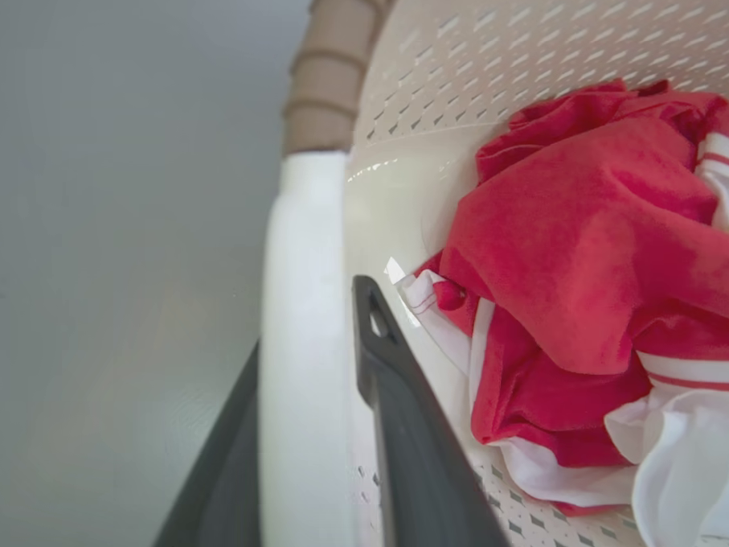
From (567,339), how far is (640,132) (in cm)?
8.3

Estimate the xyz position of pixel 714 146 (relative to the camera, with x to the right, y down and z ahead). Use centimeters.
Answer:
(13.7, -5.0, 16.0)

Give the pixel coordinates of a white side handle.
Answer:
[303,232]

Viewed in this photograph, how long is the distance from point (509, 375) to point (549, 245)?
0.226 ft

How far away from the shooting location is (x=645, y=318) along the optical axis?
6.41 inches

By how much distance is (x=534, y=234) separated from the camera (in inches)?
6.09

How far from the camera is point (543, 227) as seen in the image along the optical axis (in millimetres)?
153

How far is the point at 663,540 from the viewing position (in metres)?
0.144

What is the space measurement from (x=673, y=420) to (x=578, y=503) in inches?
2.29

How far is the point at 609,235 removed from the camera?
0.147 meters

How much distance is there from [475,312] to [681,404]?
0.079 m

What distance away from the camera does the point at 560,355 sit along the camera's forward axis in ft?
0.493

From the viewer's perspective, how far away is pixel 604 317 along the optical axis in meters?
0.151

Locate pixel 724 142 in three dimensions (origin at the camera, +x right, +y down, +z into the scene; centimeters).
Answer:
(14.1, -5.1, 16.0)

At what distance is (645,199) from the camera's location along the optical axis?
14.9 centimetres
